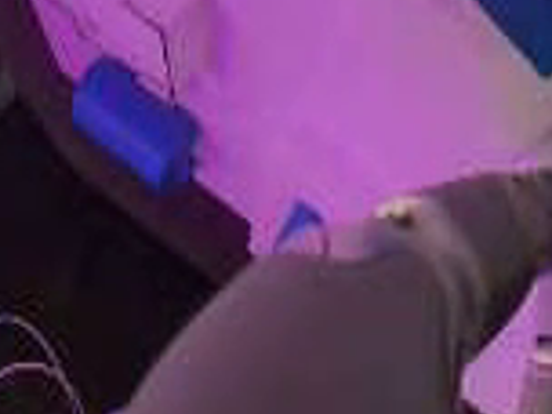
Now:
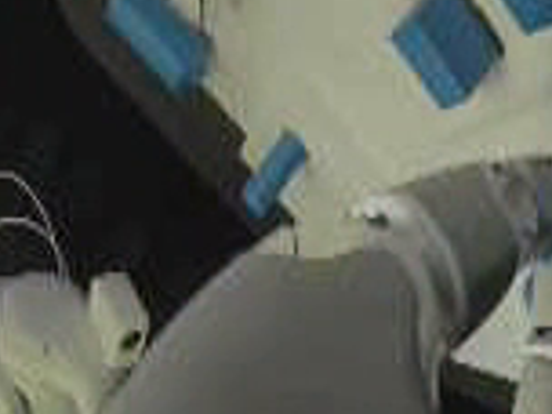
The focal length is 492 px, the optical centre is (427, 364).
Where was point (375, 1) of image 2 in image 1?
out of view
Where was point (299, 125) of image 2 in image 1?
[314, 193]
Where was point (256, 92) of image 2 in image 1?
[258, 170]
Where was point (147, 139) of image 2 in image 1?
[155, 259]
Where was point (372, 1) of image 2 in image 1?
out of view
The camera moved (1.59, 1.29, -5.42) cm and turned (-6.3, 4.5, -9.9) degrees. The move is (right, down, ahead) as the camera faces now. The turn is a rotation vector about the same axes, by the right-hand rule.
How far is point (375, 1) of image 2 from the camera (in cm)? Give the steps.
In image 1: out of view, so can't triangulate
Estimated depth ≈ 13.5 cm
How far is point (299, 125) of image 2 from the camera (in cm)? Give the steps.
In image 1: (314, 193)
Lens distortion: too large to triangulate
Estimated depth ≈ 25.0 cm
